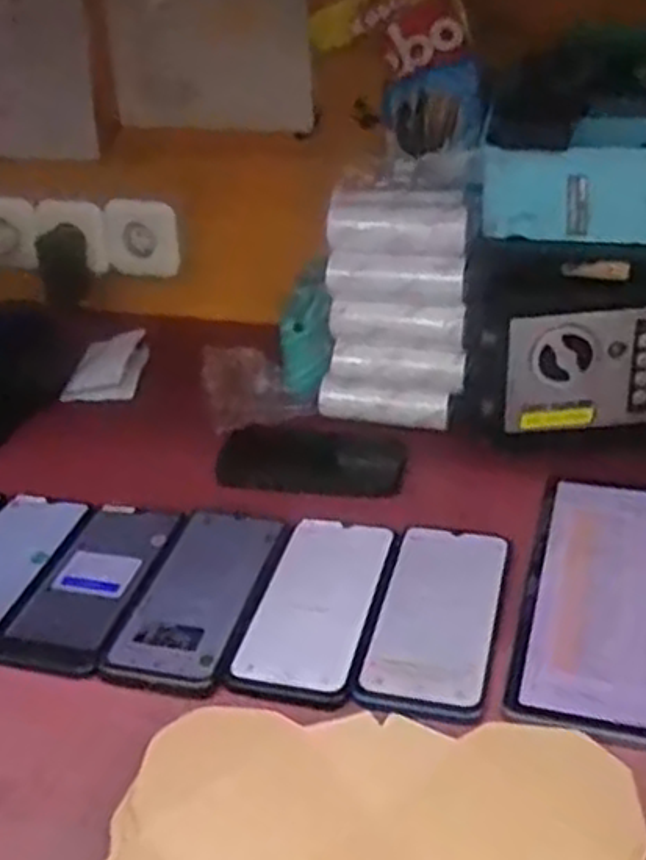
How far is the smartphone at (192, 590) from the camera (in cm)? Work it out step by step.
Opposite edges: (232, 514), (151, 685)
True size across the view ~ 12.9 cm
Size in the image = sqrt((232 - 151)**2 + (685 - 514)**2) = 189 px
Focal length ~ 980 px
Distance = focal length * true size / size in the image = 980 * 12.9 / 189 = 66.9 cm
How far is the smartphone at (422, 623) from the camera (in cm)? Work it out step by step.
Opposite edges: (449, 531), (417, 715)
True size across the view ~ 12.1 cm
Size in the image = sqrt((449 - 417)**2 + (715 - 531)**2) = 187 px
Distance = focal length * true size / size in the image = 980 * 12.1 / 187 = 63.4 cm
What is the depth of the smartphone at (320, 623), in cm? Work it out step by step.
Opposite edges: (337, 521), (282, 697)
True size across the view ~ 12.3 cm
Size in the image = sqrt((337 - 282)**2 + (697 - 521)**2) = 184 px
Distance = focal length * true size / size in the image = 980 * 12.3 / 184 = 65.5 cm
